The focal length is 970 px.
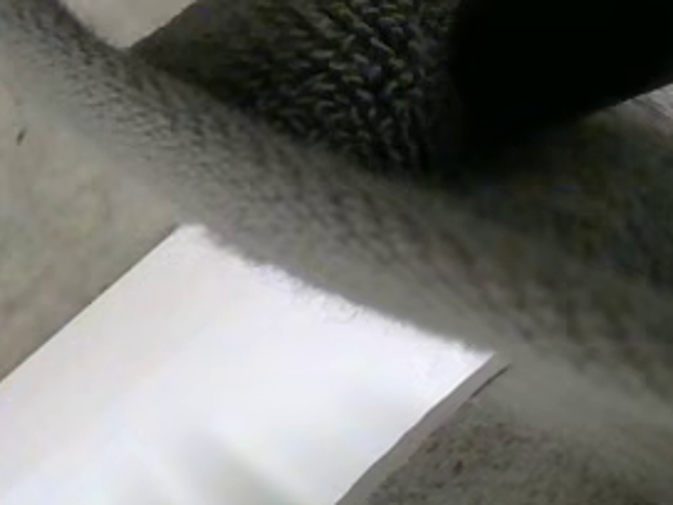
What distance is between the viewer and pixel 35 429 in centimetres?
45.3

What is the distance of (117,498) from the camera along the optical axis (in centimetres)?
34.3

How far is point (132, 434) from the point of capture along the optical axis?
379mm

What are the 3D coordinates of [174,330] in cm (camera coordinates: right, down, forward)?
(-7.4, 3.6, 44.7)

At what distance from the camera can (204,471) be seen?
0.320m

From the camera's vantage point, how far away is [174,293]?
1.617 feet

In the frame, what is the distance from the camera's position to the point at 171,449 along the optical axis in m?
0.348

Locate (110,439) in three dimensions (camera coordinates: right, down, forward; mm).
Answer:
(-90, 74, 388)

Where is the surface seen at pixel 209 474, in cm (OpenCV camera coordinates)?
(-4.1, 7.2, 31.7)

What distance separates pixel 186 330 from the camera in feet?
1.437

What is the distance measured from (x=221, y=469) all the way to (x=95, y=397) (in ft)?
0.466

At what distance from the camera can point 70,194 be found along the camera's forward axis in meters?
0.564

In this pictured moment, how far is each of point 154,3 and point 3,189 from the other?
0.140 meters

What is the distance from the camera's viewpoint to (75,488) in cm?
37.1
